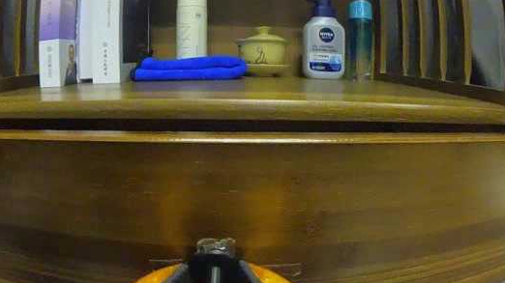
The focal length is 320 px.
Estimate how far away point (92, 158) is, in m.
0.137
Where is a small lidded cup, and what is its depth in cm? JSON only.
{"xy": [262, 51], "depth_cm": 42.5}
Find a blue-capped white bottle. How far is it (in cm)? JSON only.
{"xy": [323, 42], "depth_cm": 41.9}
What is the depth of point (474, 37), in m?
0.261
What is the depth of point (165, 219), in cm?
14.5
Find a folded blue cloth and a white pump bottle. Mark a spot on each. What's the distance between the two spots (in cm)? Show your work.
Folded blue cloth: pixel (190, 65), depth ≈ 37.2 cm
White pump bottle: pixel (192, 14), depth ≈ 40.5 cm
Offset in the image plane ≈ 9.6 cm
Depth offset = 40.5 - 37.2 = 3.3 cm
Total distance = √(offset in the image plane² + depth offset²) = √(9.6² + 3.3²) = 10.2 cm
